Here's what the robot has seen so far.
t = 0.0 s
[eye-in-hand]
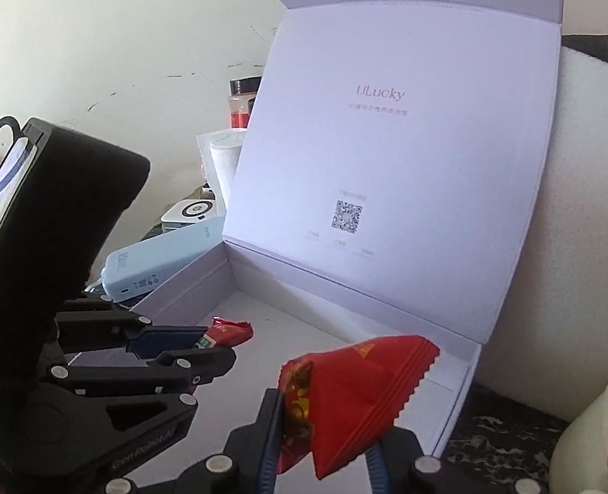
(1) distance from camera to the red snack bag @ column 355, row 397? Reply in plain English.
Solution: Depth: 8.4 centimeters.
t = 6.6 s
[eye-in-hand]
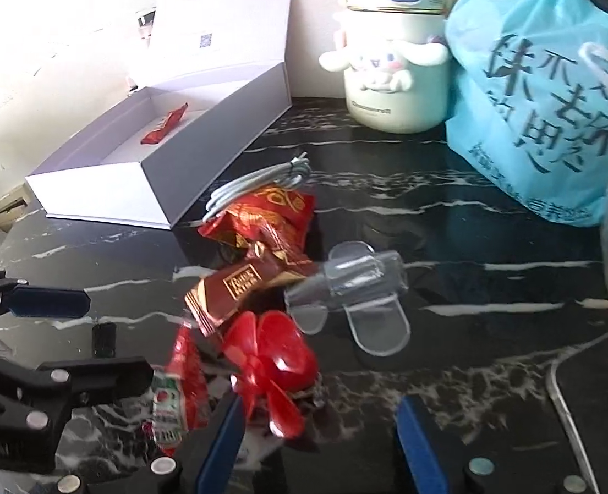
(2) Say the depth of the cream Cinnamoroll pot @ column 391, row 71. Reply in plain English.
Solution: Around 22.9 centimeters.
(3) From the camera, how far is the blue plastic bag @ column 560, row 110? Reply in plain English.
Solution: 13.5 centimeters or so.
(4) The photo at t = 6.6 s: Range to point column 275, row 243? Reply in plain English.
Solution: The depth is 17.7 centimeters.
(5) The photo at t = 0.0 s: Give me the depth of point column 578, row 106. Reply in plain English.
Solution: It's about 14.1 centimeters away.
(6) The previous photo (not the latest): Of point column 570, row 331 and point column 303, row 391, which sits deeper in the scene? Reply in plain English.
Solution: Point column 570, row 331 is further away.
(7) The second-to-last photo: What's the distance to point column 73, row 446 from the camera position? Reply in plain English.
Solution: The depth is 6.6 centimeters.
